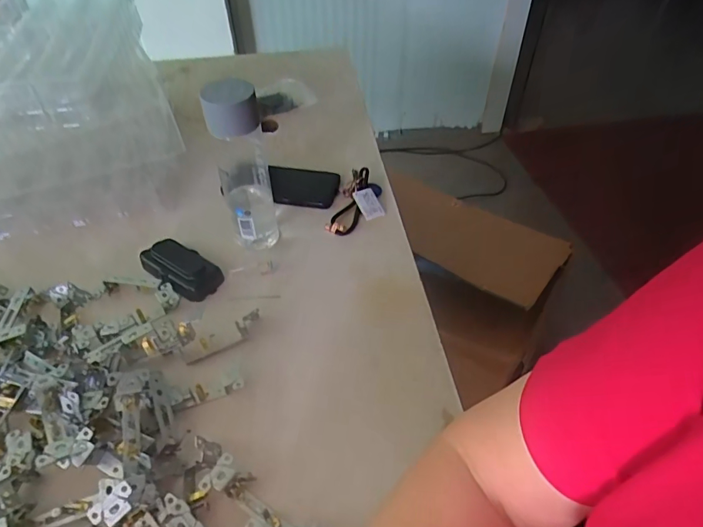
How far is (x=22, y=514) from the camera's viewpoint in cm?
35.2

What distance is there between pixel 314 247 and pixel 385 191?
157 millimetres

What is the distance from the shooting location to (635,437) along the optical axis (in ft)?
0.749

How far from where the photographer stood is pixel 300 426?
16.40 inches

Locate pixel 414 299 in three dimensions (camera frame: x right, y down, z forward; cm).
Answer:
(7.2, 4.1, 51.3)

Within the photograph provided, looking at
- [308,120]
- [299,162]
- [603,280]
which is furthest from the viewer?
[603,280]

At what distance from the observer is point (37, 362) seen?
43.5 centimetres

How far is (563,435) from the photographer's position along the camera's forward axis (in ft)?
0.861

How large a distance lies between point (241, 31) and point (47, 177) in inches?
54.16

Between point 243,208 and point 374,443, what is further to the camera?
point 243,208

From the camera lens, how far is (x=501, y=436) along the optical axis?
0.304 m

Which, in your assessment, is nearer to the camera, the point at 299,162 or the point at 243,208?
the point at 243,208

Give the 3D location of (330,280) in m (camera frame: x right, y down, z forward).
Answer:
(-0.026, 0.021, 0.542)

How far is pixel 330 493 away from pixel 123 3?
73.2cm

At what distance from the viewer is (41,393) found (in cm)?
39.2

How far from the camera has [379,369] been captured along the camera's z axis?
0.461m

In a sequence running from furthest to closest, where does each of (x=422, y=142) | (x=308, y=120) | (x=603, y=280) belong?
(x=422, y=142) → (x=603, y=280) → (x=308, y=120)

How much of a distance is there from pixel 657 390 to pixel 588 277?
1.665 metres

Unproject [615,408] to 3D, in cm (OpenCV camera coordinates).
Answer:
(13.7, 7.5, 23.4)

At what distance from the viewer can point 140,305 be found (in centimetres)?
51.7

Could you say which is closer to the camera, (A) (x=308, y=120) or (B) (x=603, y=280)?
(A) (x=308, y=120)

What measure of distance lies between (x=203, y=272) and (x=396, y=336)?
9.27 inches

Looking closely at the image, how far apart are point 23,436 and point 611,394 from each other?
17.82 inches
